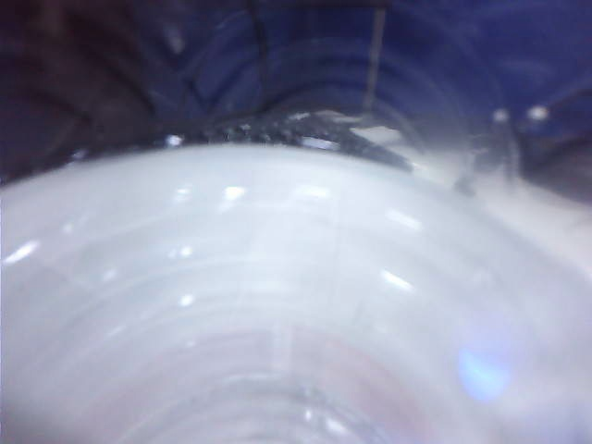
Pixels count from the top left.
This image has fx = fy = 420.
Depth to the surface at (517, 158), please. Give it in cm.
Answer: 42.1 centimetres
Find the distance between the surface at (499, 139) and the camera. Give it in cm.
Answer: 47.4 centimetres
What is the Euclidean distance between the surface at (517, 158) and the surface at (499, 139) (cm)?
Answer: 6.1 centimetres
